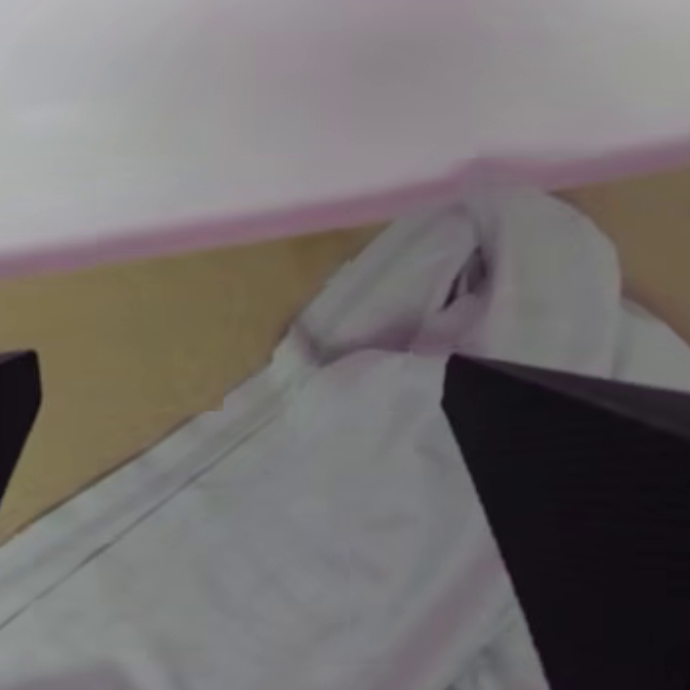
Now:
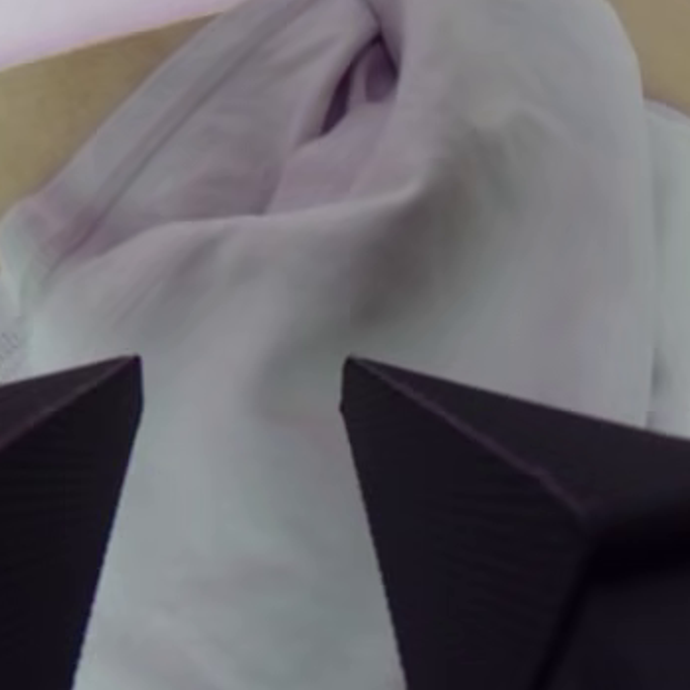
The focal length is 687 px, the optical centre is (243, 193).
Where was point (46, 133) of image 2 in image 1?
[295, 286]
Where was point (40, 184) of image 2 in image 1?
[293, 316]
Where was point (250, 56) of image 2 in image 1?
[407, 252]
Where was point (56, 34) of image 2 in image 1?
[297, 221]
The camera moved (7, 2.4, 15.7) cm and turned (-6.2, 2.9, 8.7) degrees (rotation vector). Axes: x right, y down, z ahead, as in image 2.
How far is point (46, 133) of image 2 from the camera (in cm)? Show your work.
Same point in image 1: (295, 286)
Lens distortion: small
Without the rotation = (295, 286) rotated by (6.2, -2.9, -8.7) degrees = (268, 205)
Shift in x = 268 - 46 = 222 px
Pixels from centre = 268 - 243 = 25 px
Depth = (focal length * move right - pixels from centre * move ahead) / shift = (687 * 7 - 25 * 15.7) / 222 = (4809 - 392.5) / 222 = 4416.5 / 222 = 19.9 cm
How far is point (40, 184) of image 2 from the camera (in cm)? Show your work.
Same point in image 1: (293, 316)
Lens distortion: small
Without the rotation = (293, 316) rotated by (6.2, -2.9, -8.7) degrees = (270, 234)
Shift in x = 270 - 40 = 230 px
Pixels from centre = 270 - 243 = 27 px
Depth = (focal length * move right - pixels from centre * move ahead) / shift = (687 * 7 - 27 * 15.7) / 230 = (4809 - 423.9) / 230 = 4385.1 / 230 = 19.1 cm
